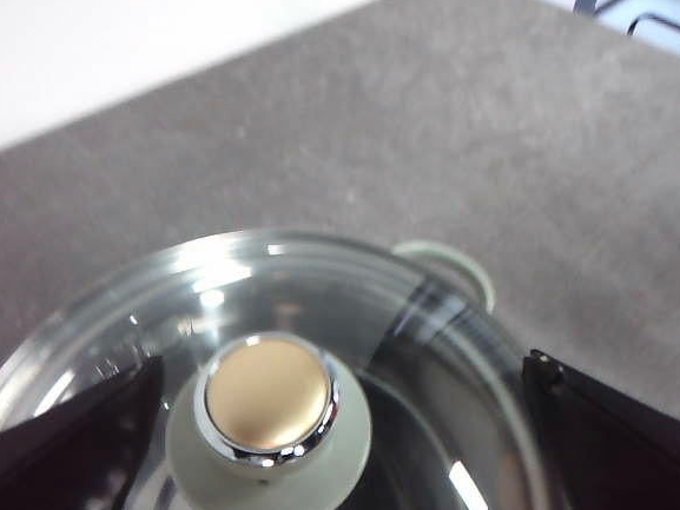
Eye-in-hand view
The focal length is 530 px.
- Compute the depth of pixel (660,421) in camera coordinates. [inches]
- 3.7in.
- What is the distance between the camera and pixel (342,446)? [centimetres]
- 18.8cm.
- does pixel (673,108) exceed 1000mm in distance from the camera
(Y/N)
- N.
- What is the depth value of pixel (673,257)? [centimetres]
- 48.3cm.
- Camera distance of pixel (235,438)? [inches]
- 6.7in.
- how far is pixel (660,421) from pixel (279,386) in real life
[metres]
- 0.117m.
